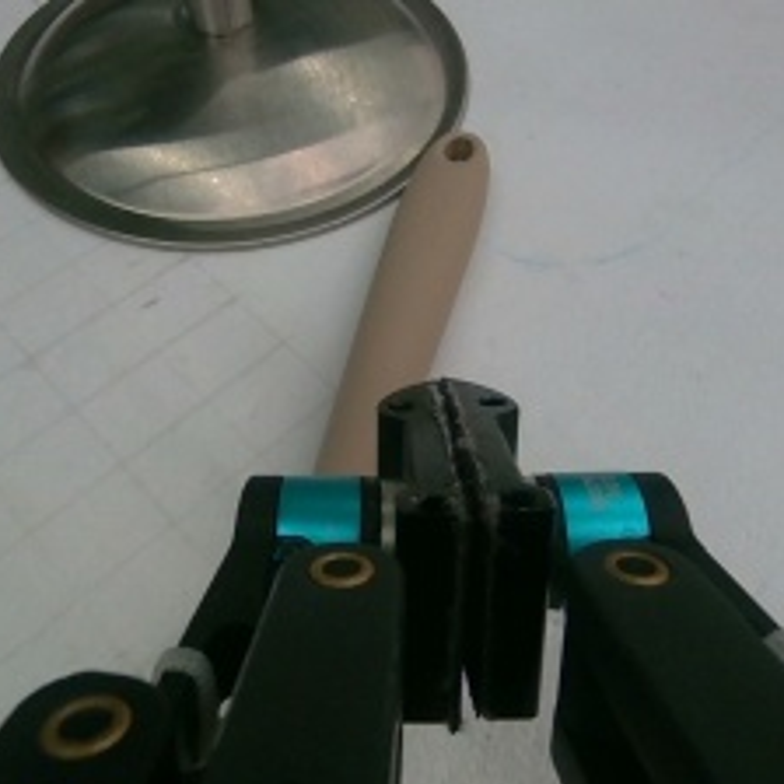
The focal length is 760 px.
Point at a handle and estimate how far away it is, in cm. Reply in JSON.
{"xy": [439, 211], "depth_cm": 19.3}
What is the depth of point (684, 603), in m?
0.062
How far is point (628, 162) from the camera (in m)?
0.219
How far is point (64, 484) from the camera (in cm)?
16.7
